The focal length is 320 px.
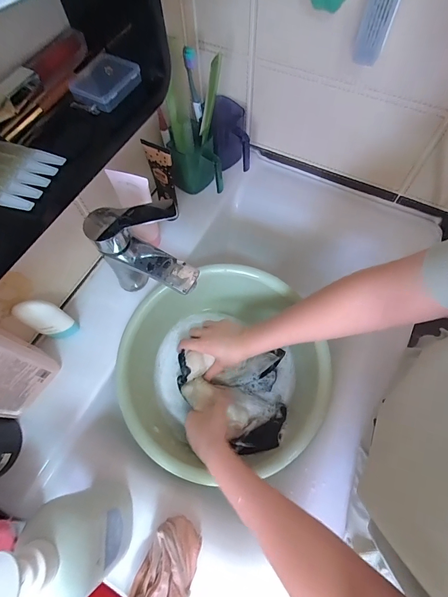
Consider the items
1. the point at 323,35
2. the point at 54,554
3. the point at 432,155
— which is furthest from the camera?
the point at 432,155

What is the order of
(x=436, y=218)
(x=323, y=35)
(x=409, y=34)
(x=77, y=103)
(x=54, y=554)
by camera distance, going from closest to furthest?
(x=54, y=554) → (x=77, y=103) → (x=409, y=34) → (x=323, y=35) → (x=436, y=218)

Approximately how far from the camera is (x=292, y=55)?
1.572 ft

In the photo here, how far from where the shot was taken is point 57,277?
482 millimetres

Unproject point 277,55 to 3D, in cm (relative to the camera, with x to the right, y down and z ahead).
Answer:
(8.0, -36.7, 48.6)

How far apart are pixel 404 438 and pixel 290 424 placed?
217mm

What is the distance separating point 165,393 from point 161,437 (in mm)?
90

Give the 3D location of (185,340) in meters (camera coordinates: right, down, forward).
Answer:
(-0.067, 0.072, 0.551)

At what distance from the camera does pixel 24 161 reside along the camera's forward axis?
0.27 meters

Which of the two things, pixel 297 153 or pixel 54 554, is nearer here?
pixel 54 554

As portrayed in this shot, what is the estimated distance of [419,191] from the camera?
0.56 metres

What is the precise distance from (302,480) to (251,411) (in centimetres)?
13.0

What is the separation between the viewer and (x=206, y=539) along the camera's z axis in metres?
0.42

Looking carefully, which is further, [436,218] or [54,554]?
[436,218]

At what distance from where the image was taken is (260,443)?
480 mm

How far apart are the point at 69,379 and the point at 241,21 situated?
576mm

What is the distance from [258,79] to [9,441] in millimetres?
648

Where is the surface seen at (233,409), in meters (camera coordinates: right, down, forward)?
(0.014, 0.176, 0.512)

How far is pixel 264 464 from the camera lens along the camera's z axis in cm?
45.3

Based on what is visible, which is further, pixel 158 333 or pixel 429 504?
pixel 158 333

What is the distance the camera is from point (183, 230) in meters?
0.59

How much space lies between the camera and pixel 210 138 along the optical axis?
0.54m

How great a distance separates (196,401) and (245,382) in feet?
0.32
